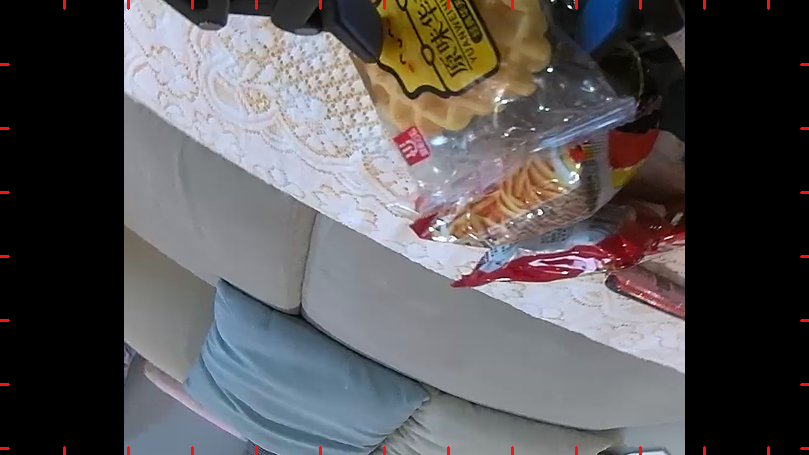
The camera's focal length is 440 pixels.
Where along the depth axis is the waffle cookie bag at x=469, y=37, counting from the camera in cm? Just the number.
12.7
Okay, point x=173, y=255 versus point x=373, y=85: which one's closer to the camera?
point x=373, y=85
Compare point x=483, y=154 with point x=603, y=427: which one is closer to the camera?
point x=483, y=154
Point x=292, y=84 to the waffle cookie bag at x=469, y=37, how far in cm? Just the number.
17.0
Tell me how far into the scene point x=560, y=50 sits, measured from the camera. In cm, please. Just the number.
11.8
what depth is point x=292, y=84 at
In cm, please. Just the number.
26.6
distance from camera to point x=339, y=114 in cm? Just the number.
27.2
